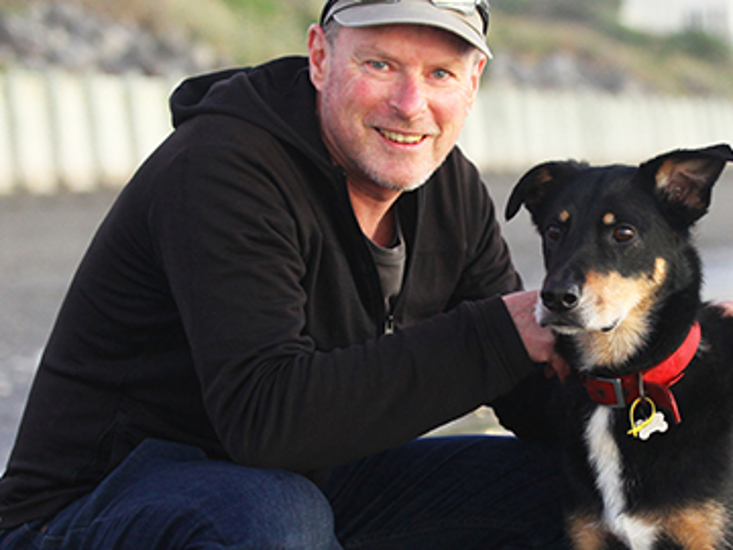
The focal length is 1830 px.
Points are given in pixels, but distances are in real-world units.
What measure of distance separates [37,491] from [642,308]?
4.24 feet

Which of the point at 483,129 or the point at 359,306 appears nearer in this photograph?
the point at 359,306

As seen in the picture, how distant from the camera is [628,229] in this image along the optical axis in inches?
145

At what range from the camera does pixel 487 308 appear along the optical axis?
144 inches

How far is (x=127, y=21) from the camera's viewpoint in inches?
956

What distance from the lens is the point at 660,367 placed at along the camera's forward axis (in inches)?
142

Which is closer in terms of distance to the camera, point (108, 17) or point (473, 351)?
point (473, 351)

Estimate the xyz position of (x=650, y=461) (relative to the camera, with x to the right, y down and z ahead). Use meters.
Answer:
(0.56, 0.37, 3.58)

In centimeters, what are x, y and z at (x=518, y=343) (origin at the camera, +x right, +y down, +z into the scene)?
(30, 13, 361)

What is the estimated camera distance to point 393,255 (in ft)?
12.9

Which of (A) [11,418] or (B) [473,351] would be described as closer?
(B) [473,351]

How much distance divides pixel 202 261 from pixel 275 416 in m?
0.33

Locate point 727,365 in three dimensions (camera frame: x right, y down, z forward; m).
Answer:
(0.74, 0.18, 3.70)

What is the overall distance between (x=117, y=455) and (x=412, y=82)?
0.97 metres

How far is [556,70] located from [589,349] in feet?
113

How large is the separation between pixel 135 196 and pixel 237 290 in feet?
1.14

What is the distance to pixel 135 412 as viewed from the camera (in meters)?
3.79

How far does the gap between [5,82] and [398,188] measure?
47.2ft

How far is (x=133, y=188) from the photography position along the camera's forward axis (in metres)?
3.75

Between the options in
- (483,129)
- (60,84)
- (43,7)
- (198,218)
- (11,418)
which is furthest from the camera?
(483,129)

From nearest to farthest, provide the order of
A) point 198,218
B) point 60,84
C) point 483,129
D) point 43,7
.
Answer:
point 198,218
point 60,84
point 43,7
point 483,129

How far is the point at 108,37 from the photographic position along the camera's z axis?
2234cm

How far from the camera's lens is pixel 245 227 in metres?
3.56
